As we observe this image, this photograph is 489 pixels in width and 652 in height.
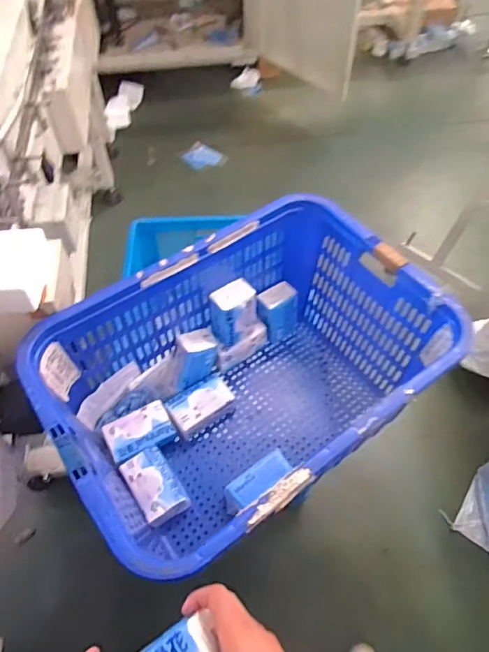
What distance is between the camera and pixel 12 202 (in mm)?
1143

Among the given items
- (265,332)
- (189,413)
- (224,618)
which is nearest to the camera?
(224,618)

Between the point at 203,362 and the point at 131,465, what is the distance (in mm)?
269

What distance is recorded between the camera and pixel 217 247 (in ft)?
3.209

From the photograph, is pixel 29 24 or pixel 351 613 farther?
pixel 29 24

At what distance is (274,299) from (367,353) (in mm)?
258

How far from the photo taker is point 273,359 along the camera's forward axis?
122.9 centimetres

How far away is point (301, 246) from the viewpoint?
1.113 m

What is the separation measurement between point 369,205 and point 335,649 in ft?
6.178

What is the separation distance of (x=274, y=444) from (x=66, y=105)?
1.240m

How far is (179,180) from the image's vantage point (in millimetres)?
2637

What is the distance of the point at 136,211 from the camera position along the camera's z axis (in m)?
2.494

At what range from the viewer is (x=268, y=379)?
47.18 inches

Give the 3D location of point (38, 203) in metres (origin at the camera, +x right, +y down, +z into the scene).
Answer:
(-0.540, -0.321, 1.266)

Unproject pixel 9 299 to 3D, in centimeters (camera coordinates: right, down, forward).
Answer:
(-40.3, -4.5, 83.0)

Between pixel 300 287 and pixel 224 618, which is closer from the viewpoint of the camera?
pixel 224 618

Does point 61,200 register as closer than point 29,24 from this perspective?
Yes

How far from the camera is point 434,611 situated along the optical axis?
1287mm

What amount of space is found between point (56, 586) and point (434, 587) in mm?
1142

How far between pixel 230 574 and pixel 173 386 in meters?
0.581

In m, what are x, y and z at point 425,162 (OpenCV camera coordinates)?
(0.936, -0.846, 2.502)

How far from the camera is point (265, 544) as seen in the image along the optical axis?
4.495 ft

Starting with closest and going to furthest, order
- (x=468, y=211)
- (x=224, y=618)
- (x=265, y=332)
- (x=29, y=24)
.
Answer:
(x=224, y=618)
(x=265, y=332)
(x=29, y=24)
(x=468, y=211)
